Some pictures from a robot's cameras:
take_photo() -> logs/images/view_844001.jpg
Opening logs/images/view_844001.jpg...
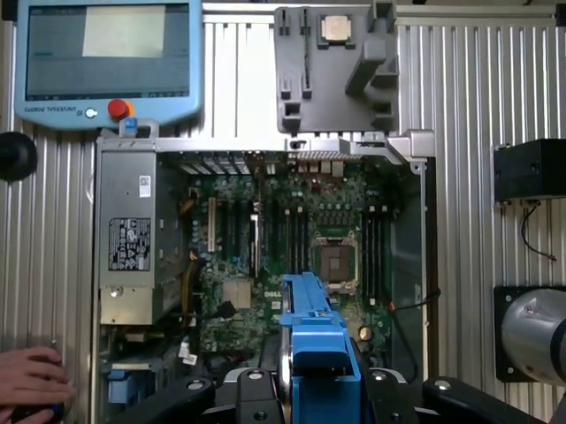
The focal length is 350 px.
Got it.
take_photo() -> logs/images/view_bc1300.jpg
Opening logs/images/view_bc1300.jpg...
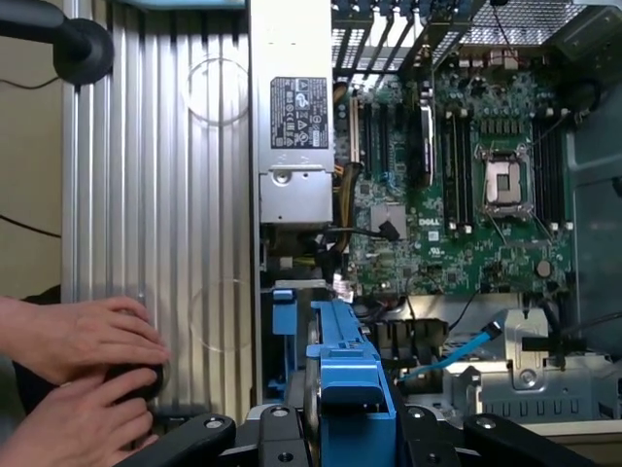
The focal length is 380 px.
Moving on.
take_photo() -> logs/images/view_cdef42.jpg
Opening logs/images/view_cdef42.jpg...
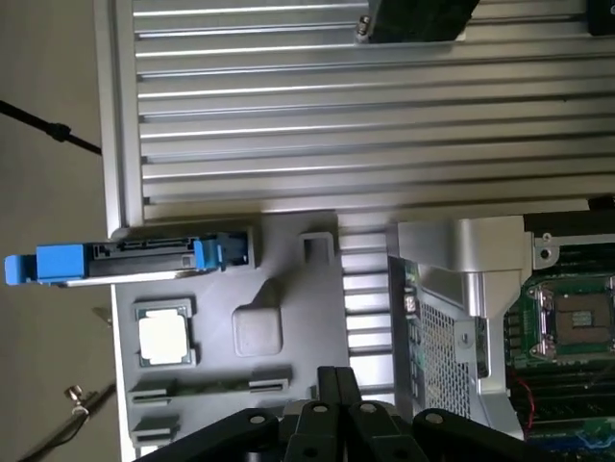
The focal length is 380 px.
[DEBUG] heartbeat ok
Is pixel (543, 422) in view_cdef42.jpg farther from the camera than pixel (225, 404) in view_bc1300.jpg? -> No
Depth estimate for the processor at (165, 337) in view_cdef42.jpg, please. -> Roughly 34.9 centimeters
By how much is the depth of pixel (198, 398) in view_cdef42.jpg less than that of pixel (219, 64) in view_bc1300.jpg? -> 14.3 centimeters
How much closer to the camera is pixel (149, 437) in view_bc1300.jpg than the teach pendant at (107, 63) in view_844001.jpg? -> 13.2 centimeters
